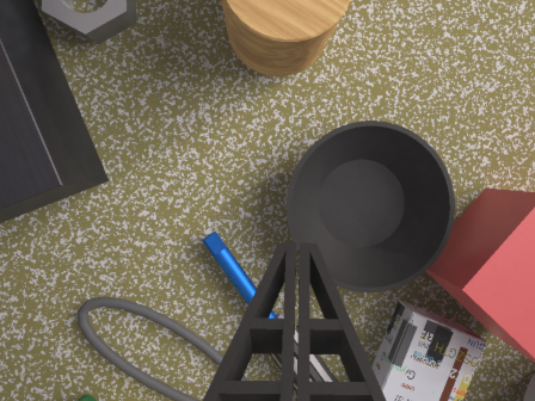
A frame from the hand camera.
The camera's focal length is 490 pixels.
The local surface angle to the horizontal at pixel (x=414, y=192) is 50 deg.
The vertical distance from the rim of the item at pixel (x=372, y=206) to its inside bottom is 23 millimetres.
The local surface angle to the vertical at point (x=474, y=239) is 0 deg.
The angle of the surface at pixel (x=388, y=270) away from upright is 34 deg.
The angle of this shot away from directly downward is 4 deg.
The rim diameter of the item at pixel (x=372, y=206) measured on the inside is 80 millimetres.
